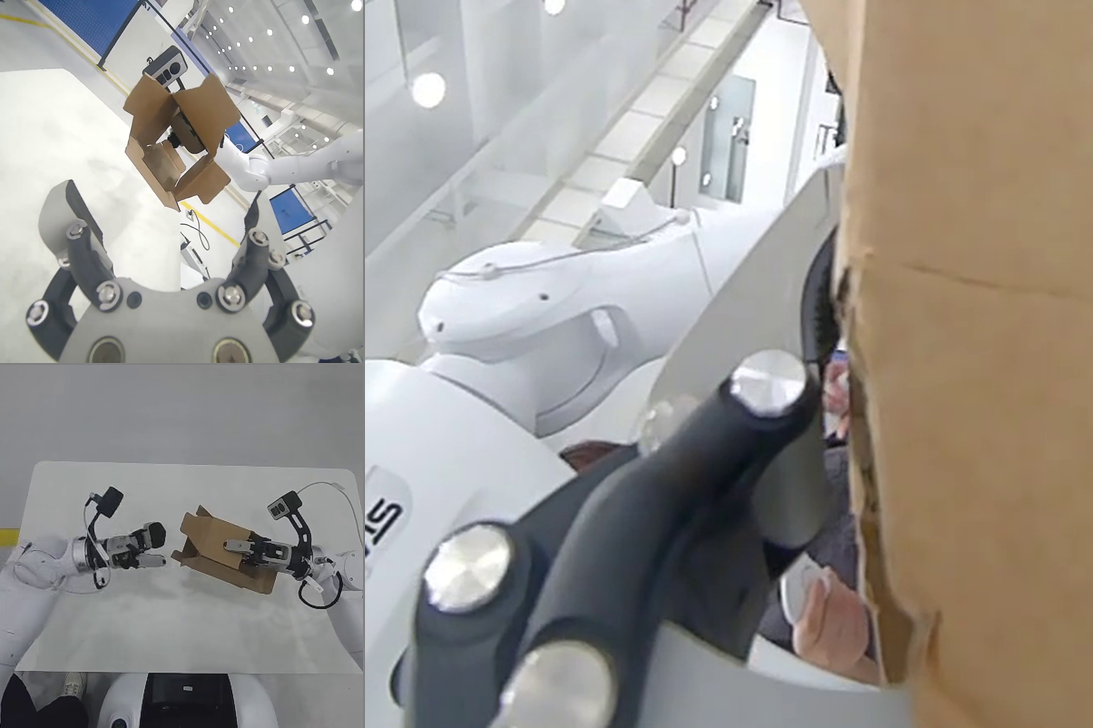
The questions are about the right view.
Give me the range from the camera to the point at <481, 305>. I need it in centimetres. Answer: 59.8 centimetres
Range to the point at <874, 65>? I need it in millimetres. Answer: 86 millimetres
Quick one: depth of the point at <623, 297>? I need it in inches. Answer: 23.7 inches
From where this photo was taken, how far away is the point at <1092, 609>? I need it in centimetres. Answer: 6.4 centimetres
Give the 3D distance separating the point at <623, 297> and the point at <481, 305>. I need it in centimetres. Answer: 9.6 centimetres
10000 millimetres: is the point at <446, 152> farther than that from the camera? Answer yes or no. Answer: no
